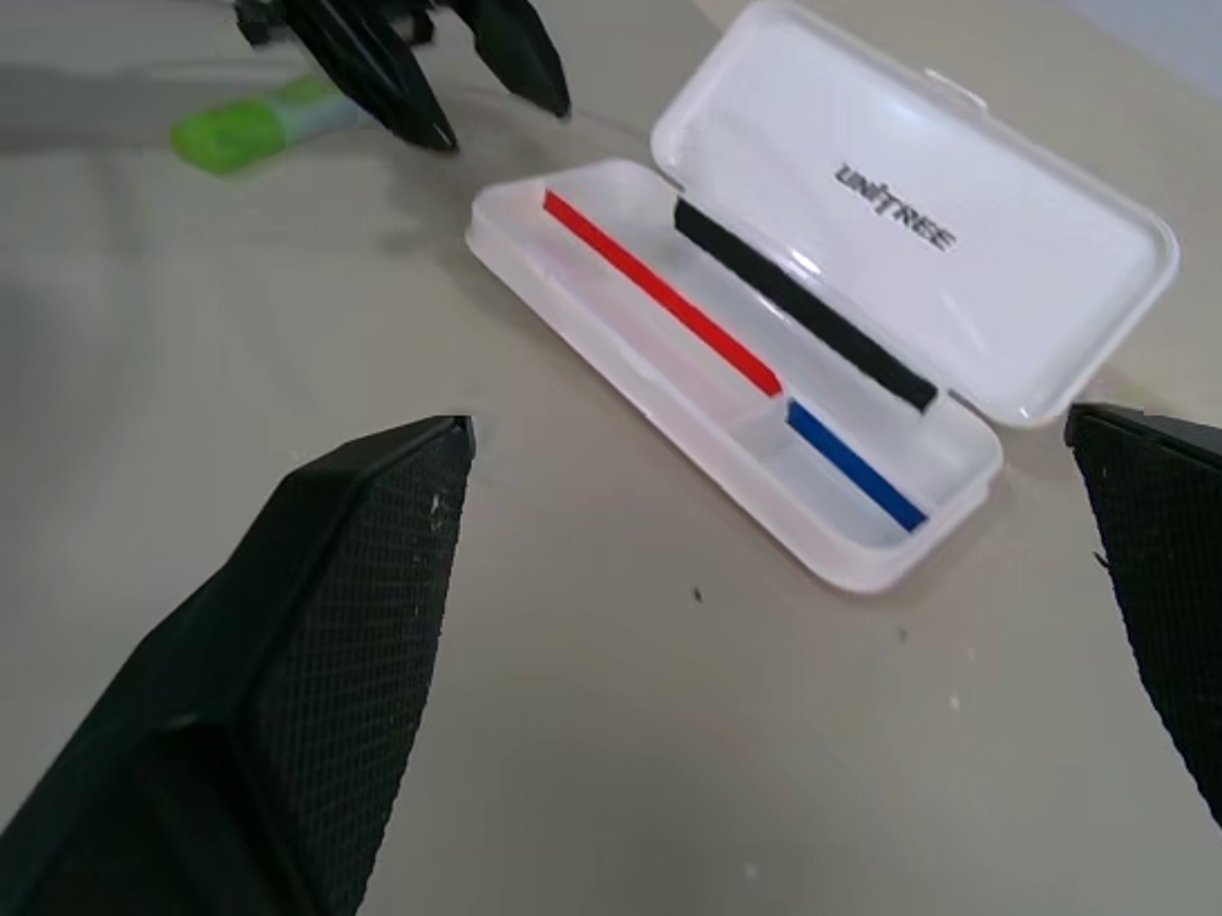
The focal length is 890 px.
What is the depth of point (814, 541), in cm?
24.7
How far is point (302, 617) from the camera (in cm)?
6.2
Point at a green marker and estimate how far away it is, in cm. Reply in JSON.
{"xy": [226, 139], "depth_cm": 33.7}
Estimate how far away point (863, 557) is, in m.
0.24
